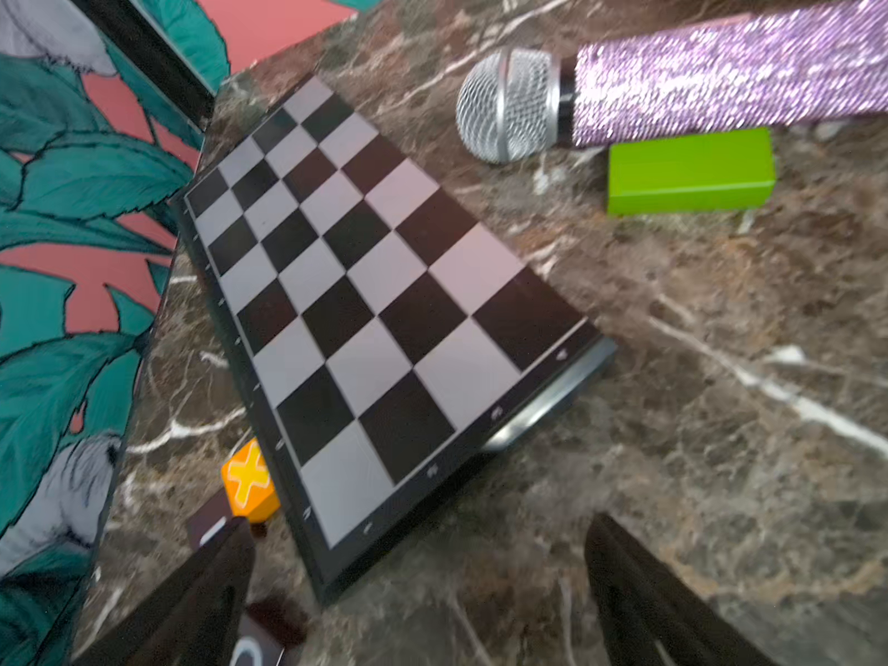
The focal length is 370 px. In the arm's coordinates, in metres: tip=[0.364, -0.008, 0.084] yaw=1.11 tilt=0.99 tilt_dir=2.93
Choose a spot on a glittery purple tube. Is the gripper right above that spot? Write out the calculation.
Glittery purple tube: at (728, 77)
Where the gripper would land: (476, 532)
Offset right in the image: about 0.125 m
Offset up in the image: about 0.153 m
Image right, in the arm's axes = (cos(yaw), sin(yaw)) = (cos(1.11), sin(1.11)) = (0.445, 0.896)
Image up, in the arm's axes = (-sin(yaw), cos(yaw)) = (-0.896, 0.445)
Move = offset right * image right + offset up * image up = 0.125 * (0.445, 0.896) + 0.153 * (-0.896, 0.445) = (-0.081, 0.180) m
New position = tip + move = (0.364, -0.008) + (-0.081, 0.180) = (0.283, 0.172) m
Length of the move = sqrt((-0.081)^2 + 0.180^2) = 0.197 m
Lined up (within 0.02 m)? 0.197 >= 0.02, so no
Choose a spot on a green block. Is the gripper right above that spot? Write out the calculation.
Green block: at (702, 172)
Where the gripper would land: (476, 532)
Offset right in the image: about 0.112 m
Offset up in the image: about 0.127 m
Image right, in the arm's axes = (cos(yaw), sin(yaw)) = (cos(1.11), sin(1.11)) = (0.445, 0.896)
Image up, in the arm's axes = (-sin(yaw), cos(yaw)) = (-0.896, 0.445)
Move = offset right * image right + offset up * image up = 0.112 * (0.445, 0.896) + 0.127 * (-0.896, 0.445) = (-0.064, 0.157) m
New position = tip + move = (0.364, -0.008) + (-0.064, 0.157) = (0.300, 0.149) m
Length of the move = sqrt((-0.064)^2 + 0.157^2) = 0.170 m
Lined up (within 0.02 m)? 0.170 >= 0.02, so no
